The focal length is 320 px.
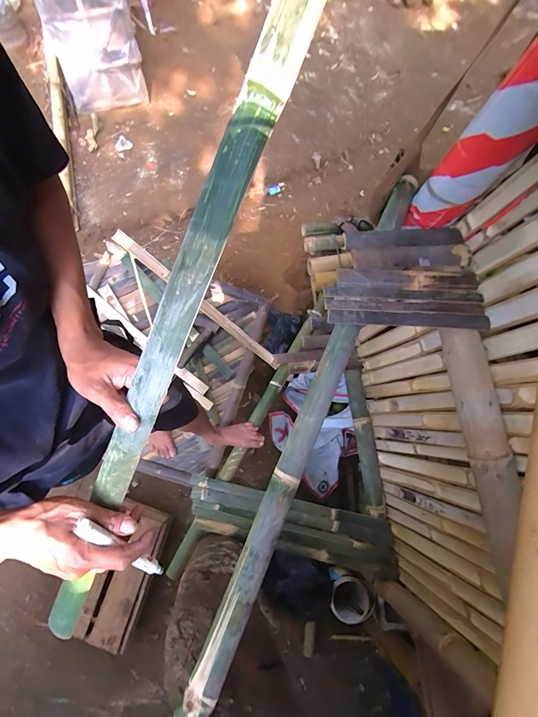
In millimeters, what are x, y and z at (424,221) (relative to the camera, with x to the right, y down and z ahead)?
(365, -327, 795)

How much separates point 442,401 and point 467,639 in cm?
60.5

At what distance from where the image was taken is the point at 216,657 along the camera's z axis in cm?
53.1

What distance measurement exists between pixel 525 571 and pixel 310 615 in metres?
1.835

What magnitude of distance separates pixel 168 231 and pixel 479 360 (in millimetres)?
2261

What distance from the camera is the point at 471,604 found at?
86.4cm

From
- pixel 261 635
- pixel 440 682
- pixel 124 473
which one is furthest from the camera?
pixel 440 682

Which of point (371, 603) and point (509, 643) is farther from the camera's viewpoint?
point (371, 603)

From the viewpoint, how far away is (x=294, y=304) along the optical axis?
7.155 ft

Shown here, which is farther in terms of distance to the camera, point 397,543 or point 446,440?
point 397,543

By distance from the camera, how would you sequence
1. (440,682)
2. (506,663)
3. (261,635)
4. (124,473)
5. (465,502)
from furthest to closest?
(440,682) > (465,502) > (261,635) > (124,473) > (506,663)

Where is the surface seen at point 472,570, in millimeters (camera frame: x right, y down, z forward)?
(491, 517, 846)

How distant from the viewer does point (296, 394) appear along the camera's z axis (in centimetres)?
186.7

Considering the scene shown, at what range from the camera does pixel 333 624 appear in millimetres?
1615

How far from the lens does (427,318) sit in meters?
0.716

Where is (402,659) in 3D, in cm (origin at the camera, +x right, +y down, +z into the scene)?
(55.5, 127.3, 145.1)

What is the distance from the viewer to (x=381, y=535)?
4.038 feet

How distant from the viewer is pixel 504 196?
25.96 inches

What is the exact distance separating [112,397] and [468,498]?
87.5 centimetres

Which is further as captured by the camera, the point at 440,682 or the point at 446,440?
the point at 440,682

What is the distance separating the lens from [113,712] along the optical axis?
60.11 inches

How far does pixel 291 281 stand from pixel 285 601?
1.821m

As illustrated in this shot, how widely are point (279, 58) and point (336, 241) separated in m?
1.504
